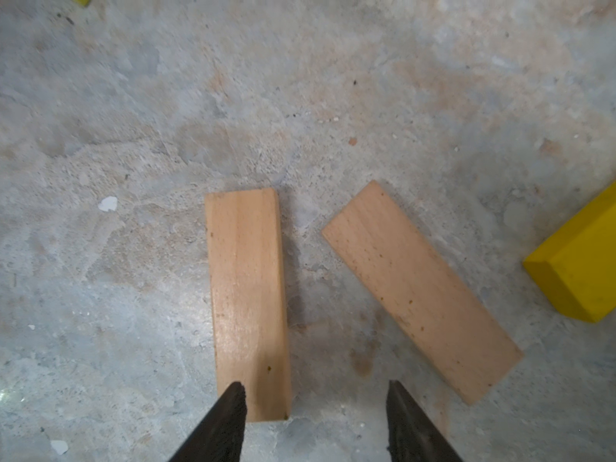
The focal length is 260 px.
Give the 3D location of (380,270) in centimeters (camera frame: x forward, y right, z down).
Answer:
(10.4, 2.9, 1.5)

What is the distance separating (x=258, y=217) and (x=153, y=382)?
0.295 feet

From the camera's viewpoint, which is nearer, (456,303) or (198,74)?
(456,303)

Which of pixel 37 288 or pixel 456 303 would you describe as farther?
pixel 37 288

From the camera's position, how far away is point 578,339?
0.11 metres

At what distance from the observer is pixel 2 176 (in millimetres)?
130

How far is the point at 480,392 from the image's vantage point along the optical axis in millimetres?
100

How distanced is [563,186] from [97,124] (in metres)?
0.22

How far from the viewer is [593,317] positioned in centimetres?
9.8

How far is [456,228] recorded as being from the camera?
118 mm

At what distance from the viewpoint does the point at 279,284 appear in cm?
10.6

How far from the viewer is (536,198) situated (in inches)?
4.58

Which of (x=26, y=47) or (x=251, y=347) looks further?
(x=26, y=47)

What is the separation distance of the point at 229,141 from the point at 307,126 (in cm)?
3.7

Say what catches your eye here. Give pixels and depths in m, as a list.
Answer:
- loose tan bar (248, 299): 0.107 m

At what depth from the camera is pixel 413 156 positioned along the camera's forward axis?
12.1 cm

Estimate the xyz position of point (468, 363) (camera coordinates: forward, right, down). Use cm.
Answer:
(10.0, 6.4, 4.9)

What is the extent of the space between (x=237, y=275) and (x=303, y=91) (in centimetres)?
8.5
